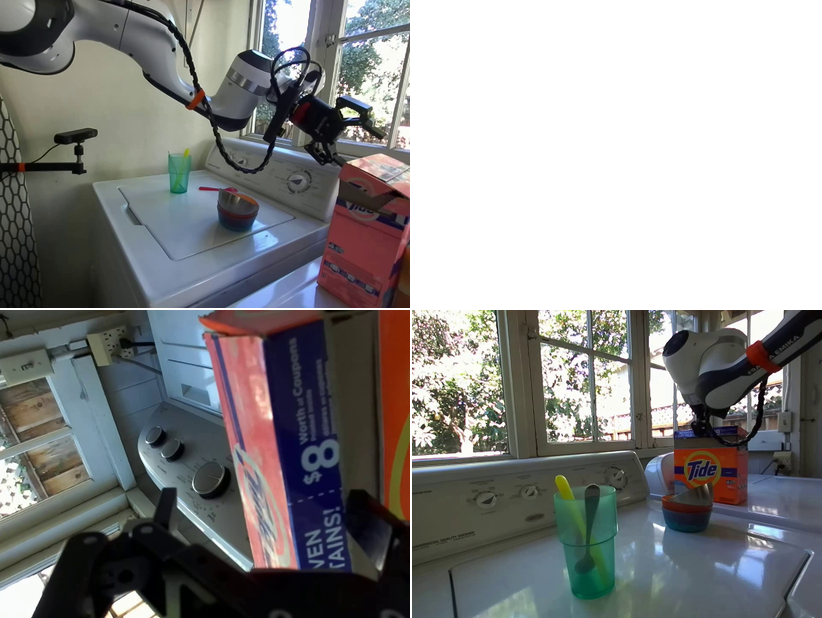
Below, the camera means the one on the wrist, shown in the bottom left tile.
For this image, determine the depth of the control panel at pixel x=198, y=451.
0.623 meters, roughly.

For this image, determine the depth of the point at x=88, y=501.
1.000 meters, roughly.

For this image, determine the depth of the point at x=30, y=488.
2.305 meters, roughly.

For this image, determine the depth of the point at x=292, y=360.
0.135 meters, roughly.

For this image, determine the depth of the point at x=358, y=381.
0.153 meters, roughly.

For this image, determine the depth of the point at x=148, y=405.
1.027 meters, roughly.

